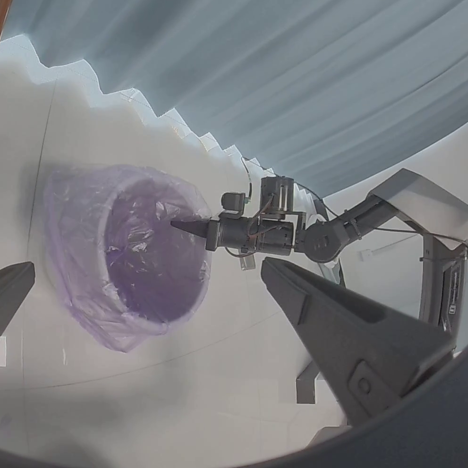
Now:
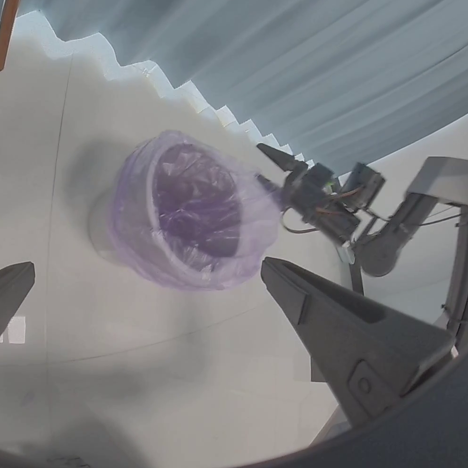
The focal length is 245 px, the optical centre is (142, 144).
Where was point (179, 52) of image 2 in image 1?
[163, 80]
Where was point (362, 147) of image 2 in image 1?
[349, 168]
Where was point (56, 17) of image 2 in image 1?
[40, 42]
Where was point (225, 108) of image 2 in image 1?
[209, 135]
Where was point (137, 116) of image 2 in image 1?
[119, 142]
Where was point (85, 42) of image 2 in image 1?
[69, 69]
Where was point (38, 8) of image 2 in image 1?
[24, 32]
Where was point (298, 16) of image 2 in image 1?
[280, 45]
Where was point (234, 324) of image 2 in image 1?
[215, 350]
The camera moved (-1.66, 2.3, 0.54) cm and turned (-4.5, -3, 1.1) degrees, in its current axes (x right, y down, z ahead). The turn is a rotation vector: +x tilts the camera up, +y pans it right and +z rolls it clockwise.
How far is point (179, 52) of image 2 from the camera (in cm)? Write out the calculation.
Match in image 1: (163, 80)
Lens distortion: small
Corrected for the turn = (163, 80) rotated by (4.5, 3, -1.1) degrees = (175, 58)
Parallax in y = 58 - 52 = 6 px, too small to triangulate
Depth ≈ 77.3 cm
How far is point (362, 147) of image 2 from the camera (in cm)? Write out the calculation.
Match in image 1: (349, 168)
Lens distortion: too large to triangulate
Depth ≈ 126.3 cm
